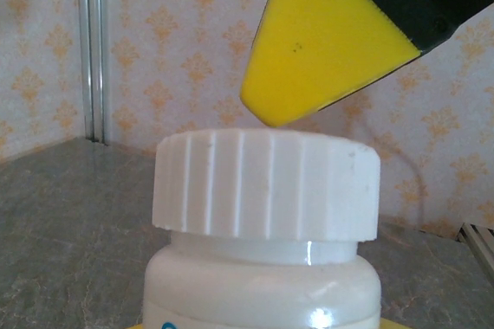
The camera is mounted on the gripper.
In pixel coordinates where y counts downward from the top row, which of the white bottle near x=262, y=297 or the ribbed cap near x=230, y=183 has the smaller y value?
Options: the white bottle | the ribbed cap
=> the ribbed cap
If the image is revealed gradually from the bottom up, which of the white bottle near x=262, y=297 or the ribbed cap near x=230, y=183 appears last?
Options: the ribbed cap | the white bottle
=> the ribbed cap
